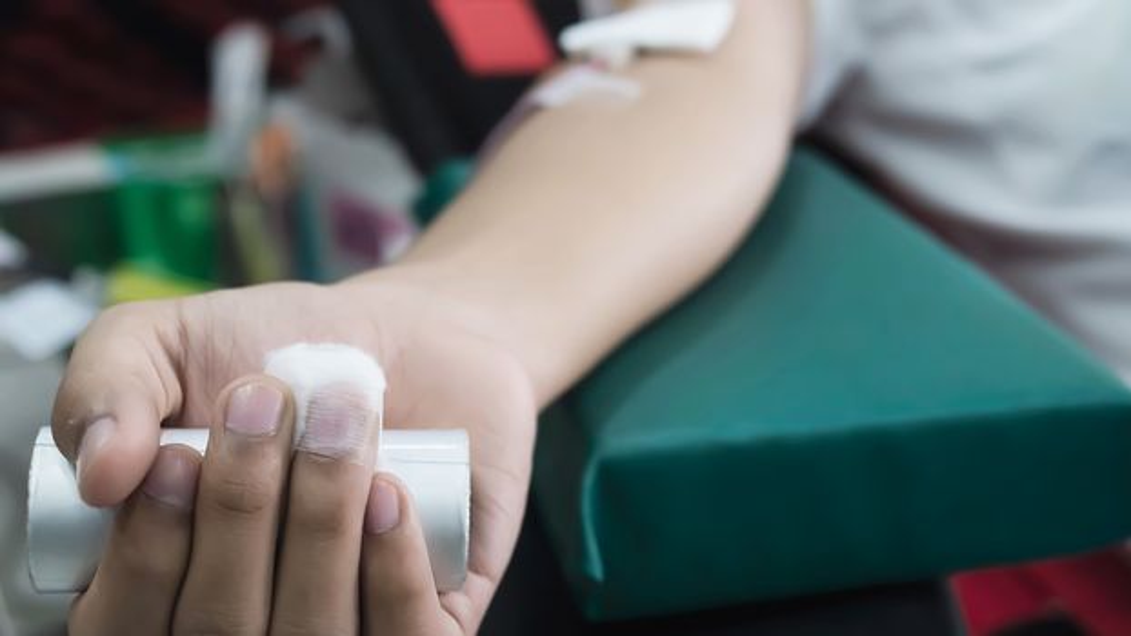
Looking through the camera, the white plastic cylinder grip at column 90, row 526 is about 14.8 inches away.
